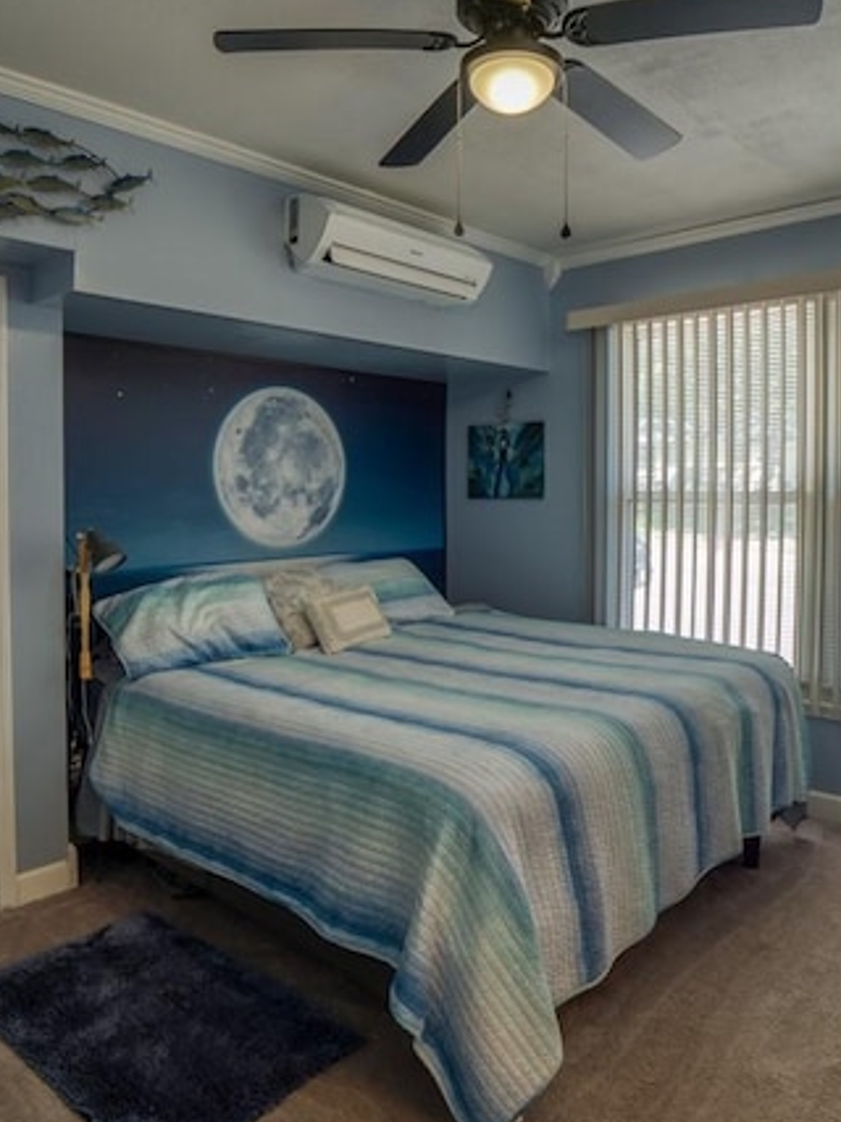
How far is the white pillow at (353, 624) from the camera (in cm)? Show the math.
Edges: (311, 629), (381, 606)
True span ≈ 30.3 cm
Apparent span = √((381 − 311)² + (629 − 606)²) = 74 px
Focal length ≈ 840 px
Distance from the camera = focal length × true span ÷ apparent span = 840 × 30.3 ÷ 74 = 343.9 cm
